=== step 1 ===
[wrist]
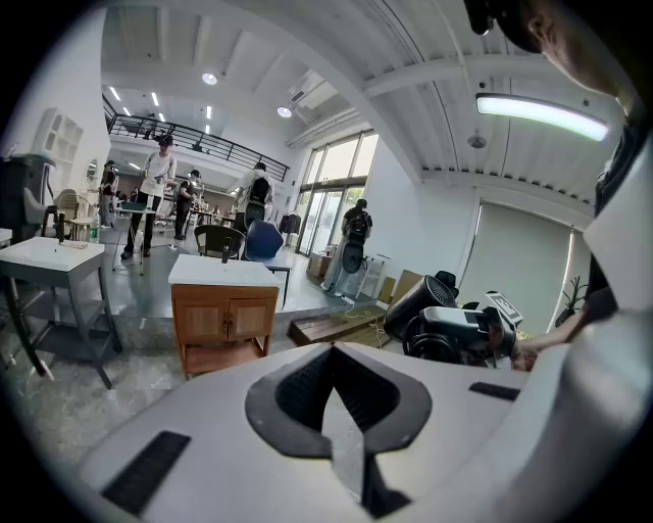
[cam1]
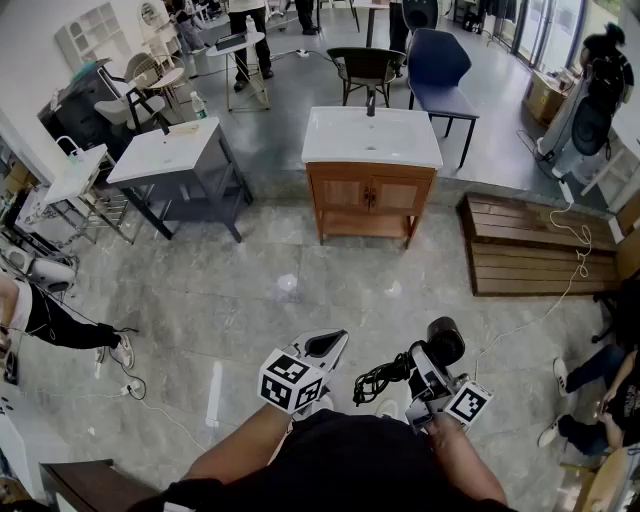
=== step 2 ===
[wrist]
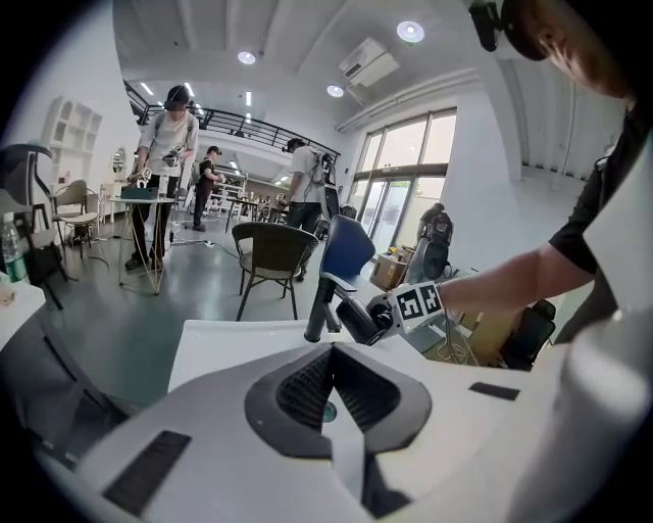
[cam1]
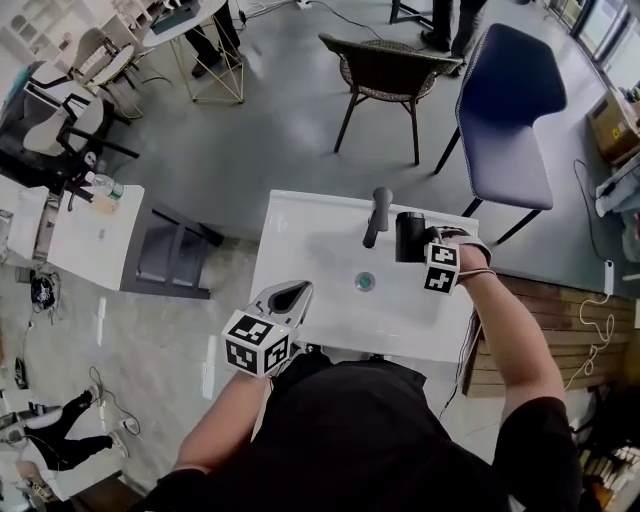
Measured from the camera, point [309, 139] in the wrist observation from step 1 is 5.22 metres away.
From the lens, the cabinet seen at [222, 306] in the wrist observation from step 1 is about 0.70 metres away.
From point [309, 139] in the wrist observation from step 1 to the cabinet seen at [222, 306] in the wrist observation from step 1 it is 6.87 metres.
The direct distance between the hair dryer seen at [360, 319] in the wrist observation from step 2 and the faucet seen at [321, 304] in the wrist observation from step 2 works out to 0.09 metres.
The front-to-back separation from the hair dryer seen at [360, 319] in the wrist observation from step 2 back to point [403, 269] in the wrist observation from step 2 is 2.05 metres.
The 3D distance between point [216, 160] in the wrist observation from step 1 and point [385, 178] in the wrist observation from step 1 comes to 6.05 metres.
